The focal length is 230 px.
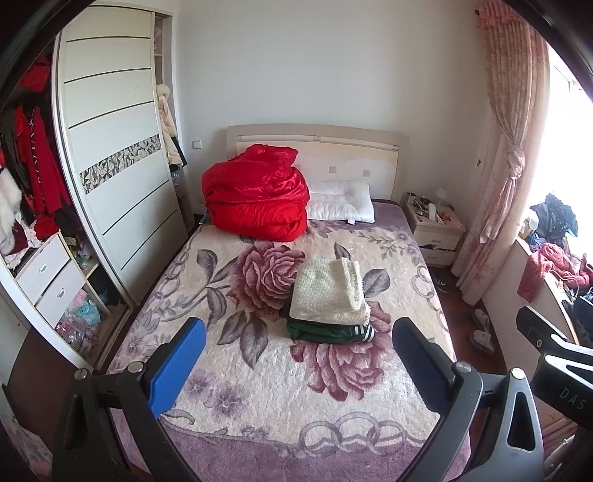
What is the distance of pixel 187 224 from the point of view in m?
1.86

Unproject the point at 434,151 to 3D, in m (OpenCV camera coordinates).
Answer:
(1.047, -0.756, 1.413)

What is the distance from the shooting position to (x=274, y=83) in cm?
125.0

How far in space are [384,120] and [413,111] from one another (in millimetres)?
239

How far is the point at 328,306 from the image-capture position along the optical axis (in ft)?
2.35

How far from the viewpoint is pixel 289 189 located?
1.16m

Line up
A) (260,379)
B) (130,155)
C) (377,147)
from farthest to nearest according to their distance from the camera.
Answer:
(377,147) > (130,155) > (260,379)

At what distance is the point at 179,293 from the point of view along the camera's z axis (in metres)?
0.90

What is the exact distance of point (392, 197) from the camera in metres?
1.64

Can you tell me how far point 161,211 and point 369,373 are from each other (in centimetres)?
162.0

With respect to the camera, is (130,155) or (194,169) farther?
(194,169)

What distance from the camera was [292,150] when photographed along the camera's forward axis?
1.38 metres

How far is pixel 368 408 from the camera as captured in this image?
1.796 feet

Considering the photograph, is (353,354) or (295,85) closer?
(353,354)

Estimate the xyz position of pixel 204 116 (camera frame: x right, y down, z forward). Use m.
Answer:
(-0.718, -1.019, 1.429)

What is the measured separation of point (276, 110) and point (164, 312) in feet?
4.67

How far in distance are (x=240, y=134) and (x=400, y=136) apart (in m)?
1.16
